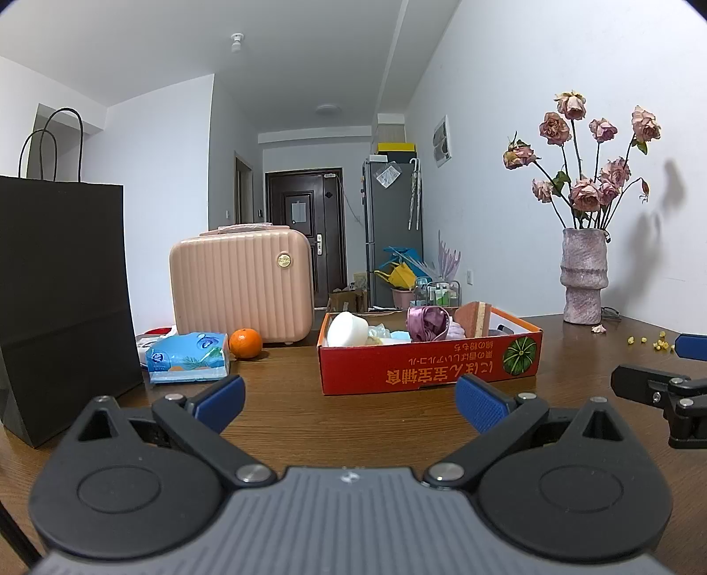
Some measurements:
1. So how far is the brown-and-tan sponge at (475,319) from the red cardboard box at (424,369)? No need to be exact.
~133mm
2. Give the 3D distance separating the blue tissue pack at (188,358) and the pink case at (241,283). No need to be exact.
~214mm
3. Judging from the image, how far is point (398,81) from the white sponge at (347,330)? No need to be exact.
~3136mm
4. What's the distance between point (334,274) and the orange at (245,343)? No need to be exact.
~4365mm
